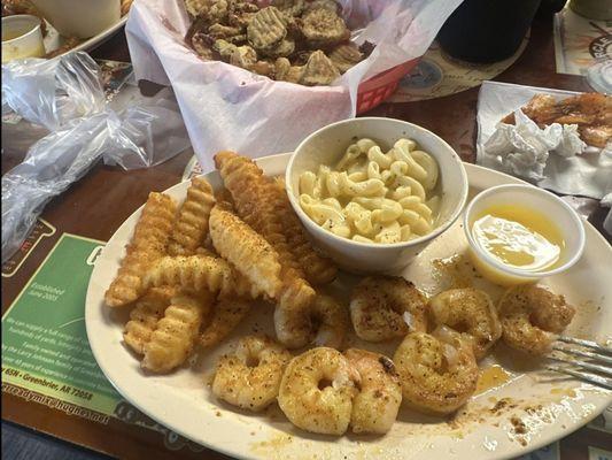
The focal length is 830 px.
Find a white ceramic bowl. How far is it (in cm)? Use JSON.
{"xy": [385, 138], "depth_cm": 50.2}
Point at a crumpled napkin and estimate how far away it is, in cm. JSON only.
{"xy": [531, 146], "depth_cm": 53.9}
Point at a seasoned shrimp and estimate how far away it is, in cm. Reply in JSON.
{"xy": [435, 370], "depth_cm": 42.0}
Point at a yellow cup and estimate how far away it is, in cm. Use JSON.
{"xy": [542, 208], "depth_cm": 48.7}
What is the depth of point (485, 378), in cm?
43.4
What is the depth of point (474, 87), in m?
0.634
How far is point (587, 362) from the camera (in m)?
0.431
